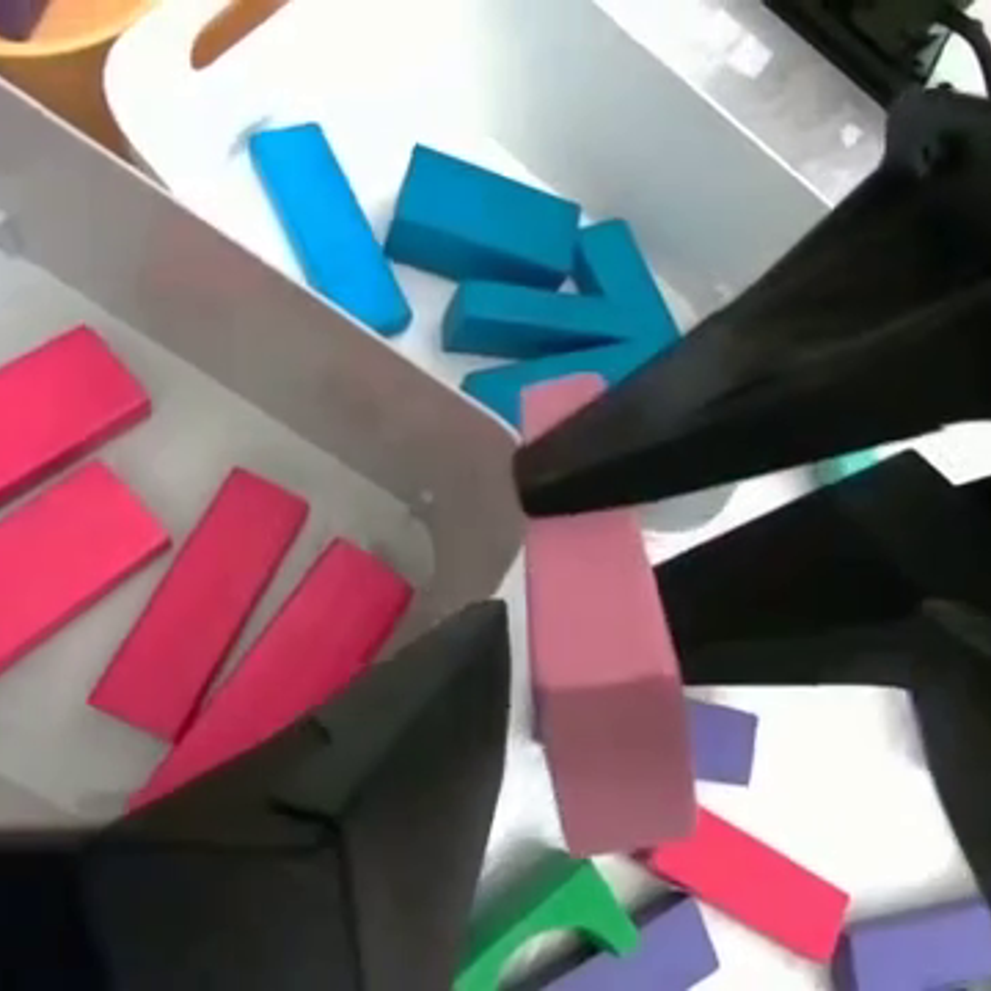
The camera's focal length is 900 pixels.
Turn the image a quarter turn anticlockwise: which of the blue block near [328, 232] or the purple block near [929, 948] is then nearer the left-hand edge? The blue block.
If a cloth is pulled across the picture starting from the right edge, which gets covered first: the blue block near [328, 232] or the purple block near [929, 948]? The purple block.
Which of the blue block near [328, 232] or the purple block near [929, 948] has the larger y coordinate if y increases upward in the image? The blue block.
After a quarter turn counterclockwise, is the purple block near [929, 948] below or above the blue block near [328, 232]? Above.
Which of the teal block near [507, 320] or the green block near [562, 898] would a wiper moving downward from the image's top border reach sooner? The teal block.
